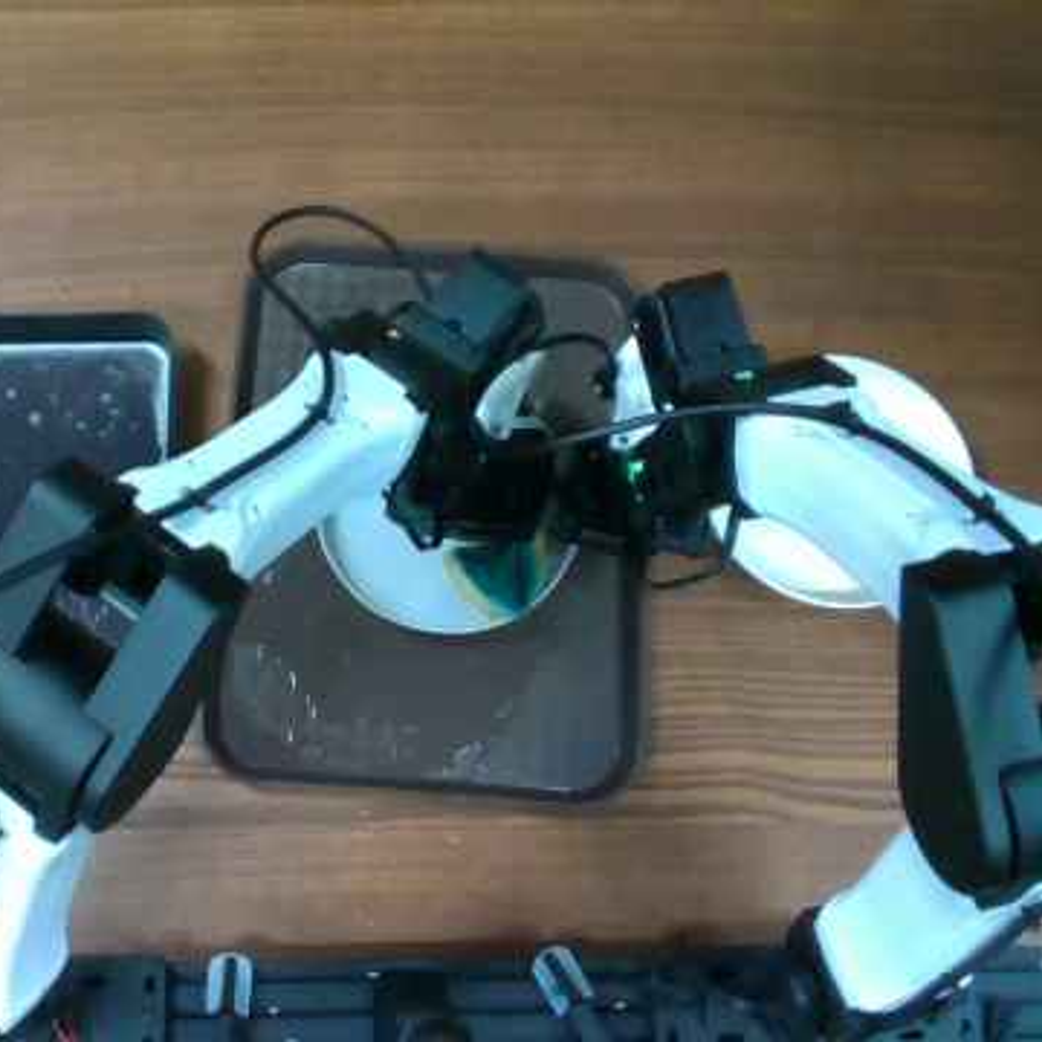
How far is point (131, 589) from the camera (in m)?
0.531
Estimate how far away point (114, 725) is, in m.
0.496
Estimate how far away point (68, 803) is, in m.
0.509
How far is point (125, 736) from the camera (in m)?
0.495
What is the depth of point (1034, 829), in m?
0.467
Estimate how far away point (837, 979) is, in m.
0.673
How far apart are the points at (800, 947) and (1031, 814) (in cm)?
28.6
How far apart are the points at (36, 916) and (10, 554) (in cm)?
20.8
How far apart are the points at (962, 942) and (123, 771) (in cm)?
37.1
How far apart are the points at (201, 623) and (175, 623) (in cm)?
1.0
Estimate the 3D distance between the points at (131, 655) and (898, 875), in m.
0.358
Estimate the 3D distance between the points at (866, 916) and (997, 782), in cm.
19.6
